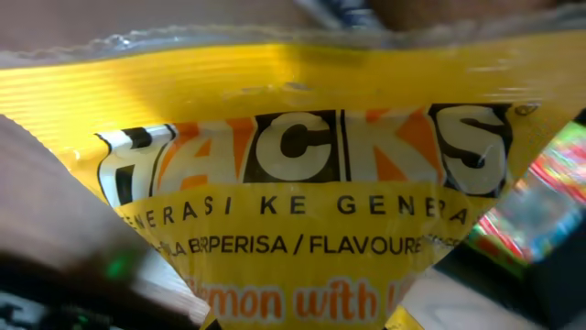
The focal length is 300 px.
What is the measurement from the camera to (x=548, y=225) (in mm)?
279

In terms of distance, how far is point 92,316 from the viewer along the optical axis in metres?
0.30

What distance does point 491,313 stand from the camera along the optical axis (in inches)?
14.84

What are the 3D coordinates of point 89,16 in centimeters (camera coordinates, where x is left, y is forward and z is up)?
(14.2, 20.3, 10.3)

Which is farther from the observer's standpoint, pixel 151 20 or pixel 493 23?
pixel 493 23

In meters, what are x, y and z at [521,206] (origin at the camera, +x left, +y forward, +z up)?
(-0.204, 0.266, -0.037)

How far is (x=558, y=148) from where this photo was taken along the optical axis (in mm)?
239

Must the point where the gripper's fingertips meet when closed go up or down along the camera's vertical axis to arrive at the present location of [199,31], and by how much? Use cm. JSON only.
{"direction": "up", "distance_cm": 13.0}

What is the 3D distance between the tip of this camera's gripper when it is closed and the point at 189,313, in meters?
0.29

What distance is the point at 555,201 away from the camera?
0.883 feet

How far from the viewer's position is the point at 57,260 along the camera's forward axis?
11.30 inches

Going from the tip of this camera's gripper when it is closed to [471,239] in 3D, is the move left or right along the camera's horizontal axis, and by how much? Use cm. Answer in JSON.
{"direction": "right", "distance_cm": 17.3}

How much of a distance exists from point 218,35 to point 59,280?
0.953 feet

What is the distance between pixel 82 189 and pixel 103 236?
5.2 cm

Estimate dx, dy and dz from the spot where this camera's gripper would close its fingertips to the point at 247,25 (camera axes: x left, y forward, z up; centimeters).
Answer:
(3.4, 11.9, 13.5)

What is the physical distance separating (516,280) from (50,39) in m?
0.46

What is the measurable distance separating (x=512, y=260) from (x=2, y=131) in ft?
1.55

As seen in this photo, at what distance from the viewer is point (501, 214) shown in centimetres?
26.5

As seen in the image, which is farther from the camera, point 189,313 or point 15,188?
point 189,313

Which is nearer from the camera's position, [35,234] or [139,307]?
[35,234]

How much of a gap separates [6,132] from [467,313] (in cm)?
51.3

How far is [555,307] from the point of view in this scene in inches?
11.07

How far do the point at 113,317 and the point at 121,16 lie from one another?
11.47 inches

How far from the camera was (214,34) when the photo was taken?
0.21 metres

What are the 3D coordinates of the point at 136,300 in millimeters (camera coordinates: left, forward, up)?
(171, 318, -145)

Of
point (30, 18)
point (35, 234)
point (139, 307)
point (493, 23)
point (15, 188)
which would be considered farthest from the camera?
point (139, 307)

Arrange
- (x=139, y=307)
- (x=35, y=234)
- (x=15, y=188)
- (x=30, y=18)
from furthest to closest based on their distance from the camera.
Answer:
(x=139, y=307)
(x=35, y=234)
(x=15, y=188)
(x=30, y=18)
